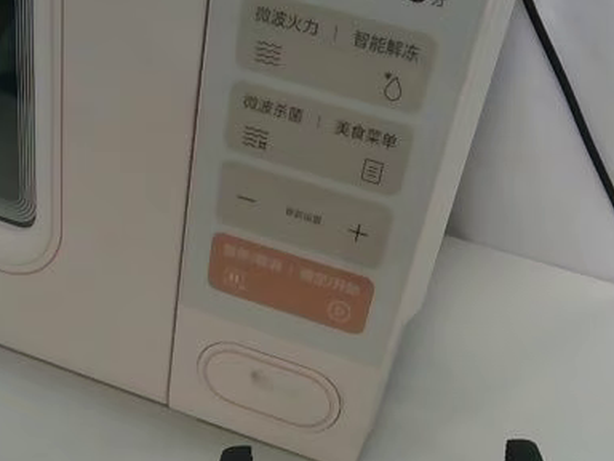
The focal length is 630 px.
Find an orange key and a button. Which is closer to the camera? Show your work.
Orange key: at (290, 282), depth ≈ 21.9 cm
Button: at (267, 388), depth ≈ 24.1 cm
Depths: 21.9 < 24.1
Closer to the camera: orange key
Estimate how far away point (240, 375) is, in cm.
24.2
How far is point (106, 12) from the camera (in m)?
0.198
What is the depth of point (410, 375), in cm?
33.7
